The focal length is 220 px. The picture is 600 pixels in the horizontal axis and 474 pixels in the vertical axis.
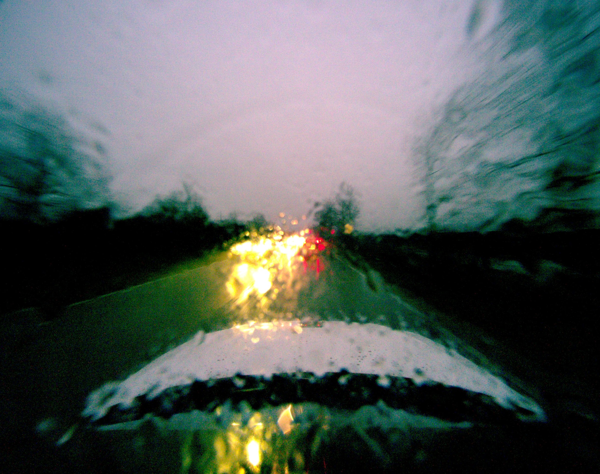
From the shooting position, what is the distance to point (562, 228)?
5.52 metres

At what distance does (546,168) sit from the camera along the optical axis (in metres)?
5.74

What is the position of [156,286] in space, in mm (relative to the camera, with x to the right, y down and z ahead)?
(-4783, 1627, 7246)

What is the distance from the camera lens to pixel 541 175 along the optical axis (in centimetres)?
605

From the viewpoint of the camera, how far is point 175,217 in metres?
19.1

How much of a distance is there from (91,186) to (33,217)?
2.88m

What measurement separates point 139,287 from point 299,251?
1299 cm

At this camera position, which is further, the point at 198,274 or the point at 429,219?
the point at 429,219

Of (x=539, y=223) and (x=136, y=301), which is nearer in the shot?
(x=136, y=301)

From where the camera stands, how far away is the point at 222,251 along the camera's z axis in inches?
934

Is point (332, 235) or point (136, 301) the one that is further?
point (332, 235)

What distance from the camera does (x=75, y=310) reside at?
4.97m

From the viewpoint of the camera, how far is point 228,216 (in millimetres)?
34095

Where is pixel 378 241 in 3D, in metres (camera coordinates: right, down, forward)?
(7.65, 0.58, 23.18)

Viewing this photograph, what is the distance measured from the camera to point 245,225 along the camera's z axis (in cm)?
3624

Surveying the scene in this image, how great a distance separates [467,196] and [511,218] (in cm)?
495

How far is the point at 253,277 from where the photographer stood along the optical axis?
862 centimetres

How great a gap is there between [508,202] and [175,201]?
858 inches

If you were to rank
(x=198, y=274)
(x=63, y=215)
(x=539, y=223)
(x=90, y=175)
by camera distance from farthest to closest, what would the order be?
(x=90, y=175)
(x=63, y=215)
(x=198, y=274)
(x=539, y=223)

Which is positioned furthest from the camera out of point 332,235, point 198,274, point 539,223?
point 332,235

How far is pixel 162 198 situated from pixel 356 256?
1595 centimetres

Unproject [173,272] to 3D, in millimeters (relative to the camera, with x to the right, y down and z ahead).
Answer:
(-5832, 1637, 9979)

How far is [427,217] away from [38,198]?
19006 millimetres
